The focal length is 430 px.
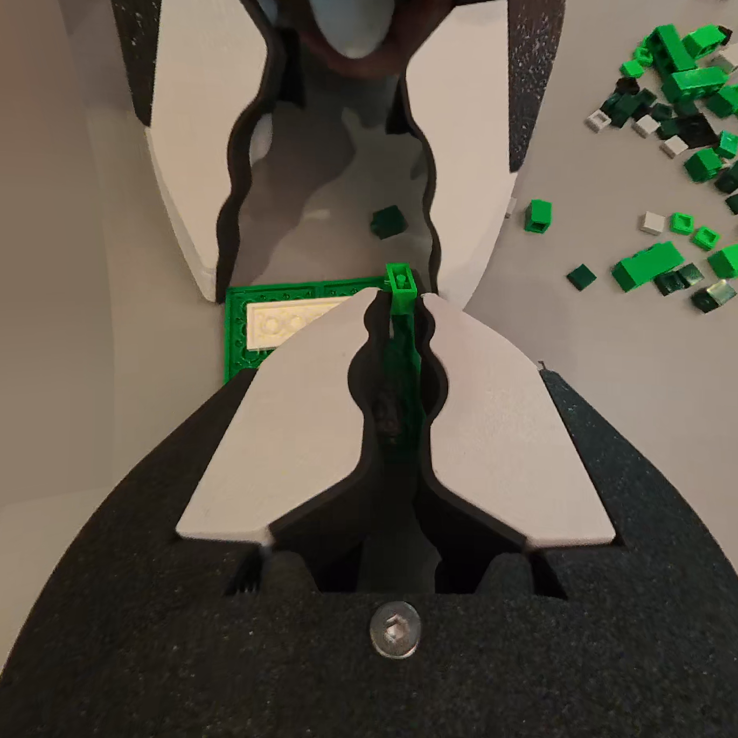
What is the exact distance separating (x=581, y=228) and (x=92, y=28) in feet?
0.74

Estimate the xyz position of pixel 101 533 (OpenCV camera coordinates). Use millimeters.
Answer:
(-38, 23, 68)

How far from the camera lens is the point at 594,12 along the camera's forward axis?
0.634ft

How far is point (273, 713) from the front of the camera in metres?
0.05

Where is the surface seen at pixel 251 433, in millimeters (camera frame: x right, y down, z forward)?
(-21, 11, 82)

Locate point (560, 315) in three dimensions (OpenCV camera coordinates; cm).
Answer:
(7.2, -2.1, 15.7)

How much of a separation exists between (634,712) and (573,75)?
0.759 feet

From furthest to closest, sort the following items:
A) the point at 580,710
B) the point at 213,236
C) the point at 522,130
the point at 213,236, the point at 522,130, the point at 580,710

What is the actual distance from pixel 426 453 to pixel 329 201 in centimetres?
12.4

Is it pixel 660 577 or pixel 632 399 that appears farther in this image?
pixel 632 399

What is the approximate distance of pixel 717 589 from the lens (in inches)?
2.24

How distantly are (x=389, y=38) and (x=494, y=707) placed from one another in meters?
0.16

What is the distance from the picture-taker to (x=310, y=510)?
0.07 m

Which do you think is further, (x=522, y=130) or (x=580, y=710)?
(x=522, y=130)

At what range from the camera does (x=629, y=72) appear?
0.592ft

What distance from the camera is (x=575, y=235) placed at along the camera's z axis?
0.16m

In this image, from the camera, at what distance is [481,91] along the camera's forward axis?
0.344ft

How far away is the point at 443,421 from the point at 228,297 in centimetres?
9.9

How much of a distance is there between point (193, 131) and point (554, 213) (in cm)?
13.3

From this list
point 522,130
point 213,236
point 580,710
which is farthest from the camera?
point 213,236

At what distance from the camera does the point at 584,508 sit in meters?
0.07

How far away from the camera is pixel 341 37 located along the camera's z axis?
12.1cm
